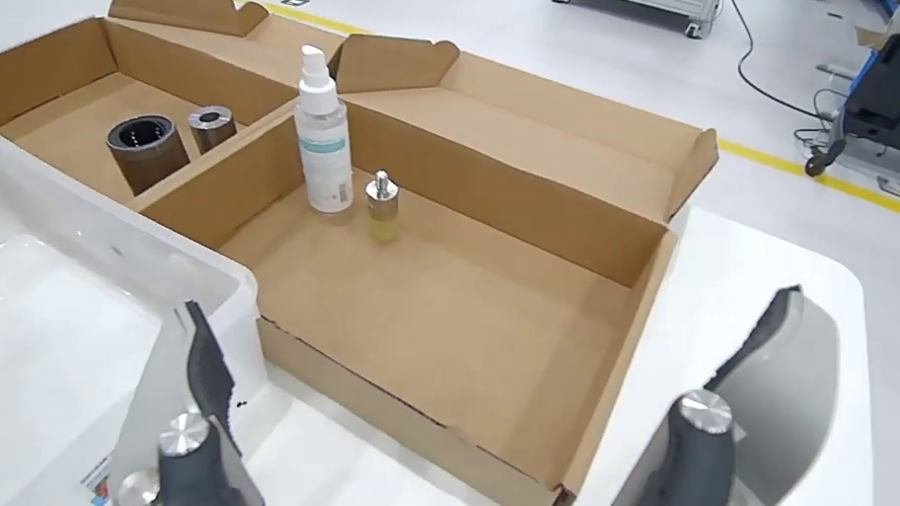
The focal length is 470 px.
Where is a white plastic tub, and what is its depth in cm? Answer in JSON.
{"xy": [10, 300], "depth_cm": 34.4}
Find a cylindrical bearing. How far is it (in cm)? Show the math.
Location: (146, 148)
Edges: (118, 164), (177, 132)
Span in pixels = sqrt((177 - 118)**2 + (164 - 132)**2) = 67 px
True span ~ 5.0 cm
Depth = focal length * true span / span in pixels = 470 * 5.0 / 67 = 35.1 cm
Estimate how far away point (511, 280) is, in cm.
38.9
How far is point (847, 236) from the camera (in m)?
1.484
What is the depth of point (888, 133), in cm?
168.7
